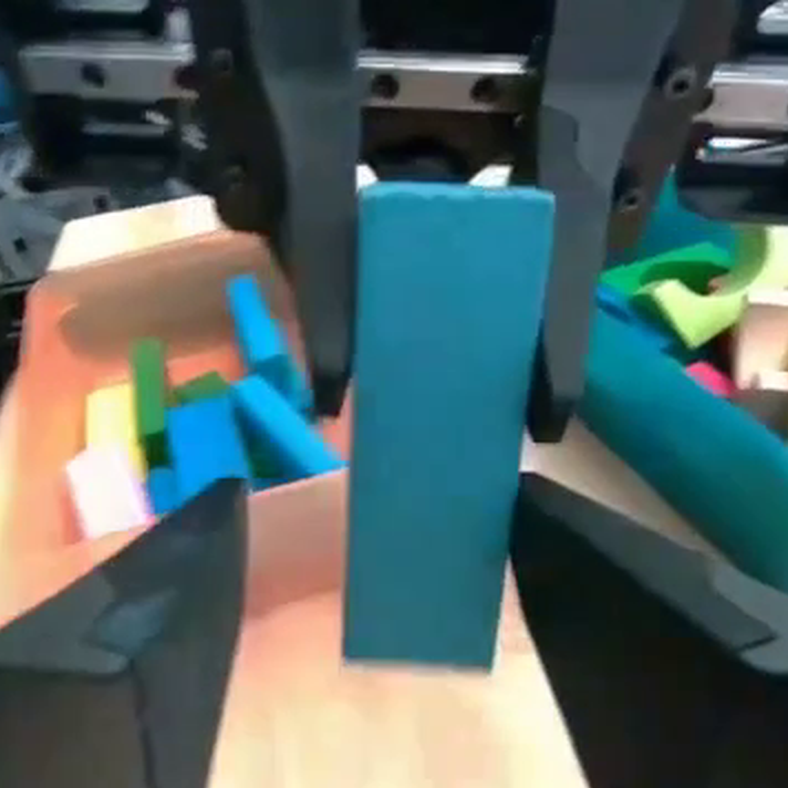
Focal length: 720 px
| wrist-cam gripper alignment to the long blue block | 0.3 in to the right; 0.7 in up |
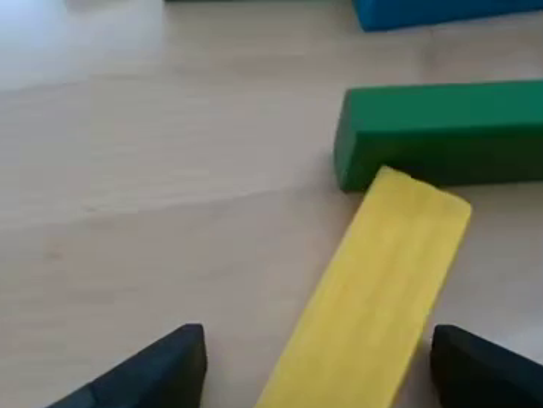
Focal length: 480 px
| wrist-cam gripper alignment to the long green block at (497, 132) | 1.6 in to the right; 1.8 in up |
